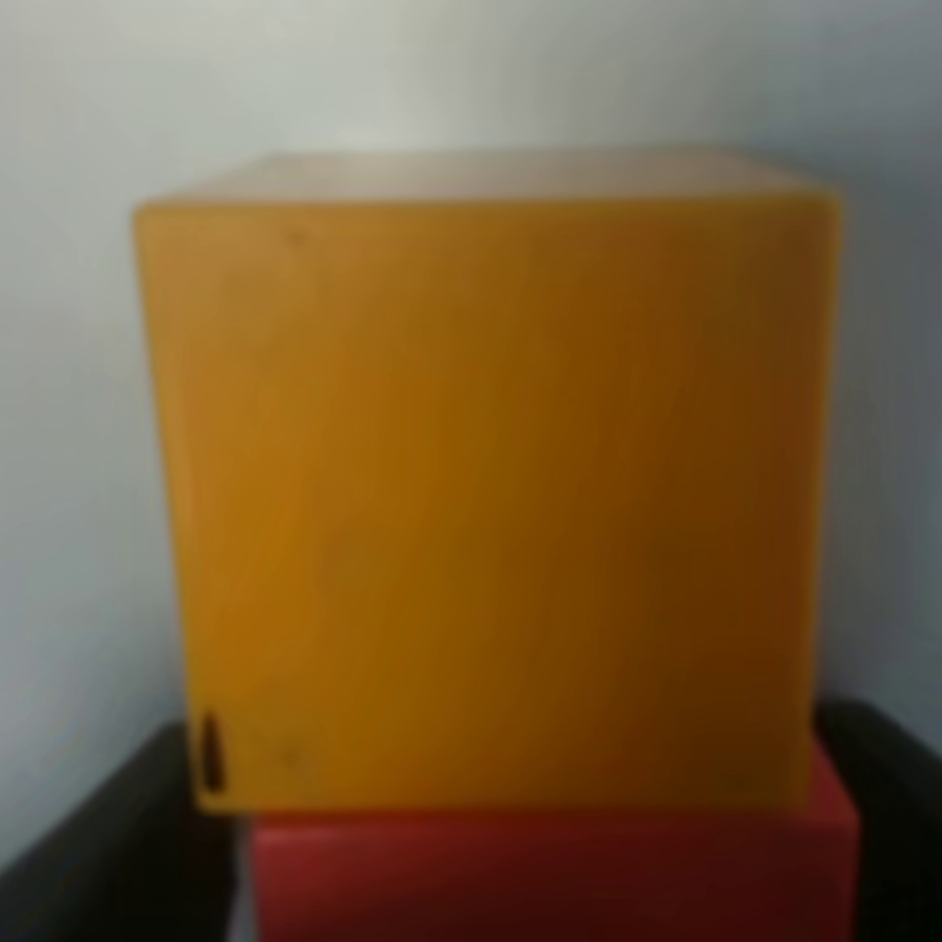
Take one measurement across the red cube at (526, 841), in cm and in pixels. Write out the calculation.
Real span ≈ 4.6 cm
Opposite edges: (252, 841), (858, 841)
Span in the image = 858 − 252 = 606 px
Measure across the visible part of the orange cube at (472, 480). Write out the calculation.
Real span ≈ 4.5 cm
Opposite edges: (169, 483), (821, 478)
Span in the image = √((821 − 169)² + (483 − 478)²) = 652 px
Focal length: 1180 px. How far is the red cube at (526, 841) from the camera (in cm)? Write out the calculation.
Depth = focal length × real span / span in the image = 1180 × 4.6 / 606 = 9.0 cm
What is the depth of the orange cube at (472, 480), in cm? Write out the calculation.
Depth = focal length × real span / span in the image = 1180 × 4.5 / 652 = 8.1 cm
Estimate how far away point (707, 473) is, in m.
0.082
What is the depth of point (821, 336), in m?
0.079
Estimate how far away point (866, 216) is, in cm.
11.1
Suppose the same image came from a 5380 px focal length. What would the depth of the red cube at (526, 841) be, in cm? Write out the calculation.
Depth = focal length × real span / span in the image = 5380 × 4.6 / 606 = 40.8 cm
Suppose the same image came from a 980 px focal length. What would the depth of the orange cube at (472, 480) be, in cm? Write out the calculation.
Depth = focal length × real span / span in the image = 980 × 4.5 / 652 = 6.8 cm
